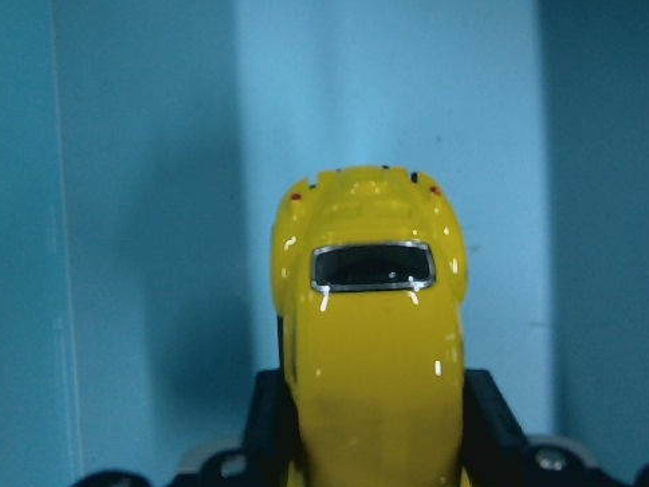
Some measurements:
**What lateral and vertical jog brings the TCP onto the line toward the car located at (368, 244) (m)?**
0.003 to the left, 0.047 up

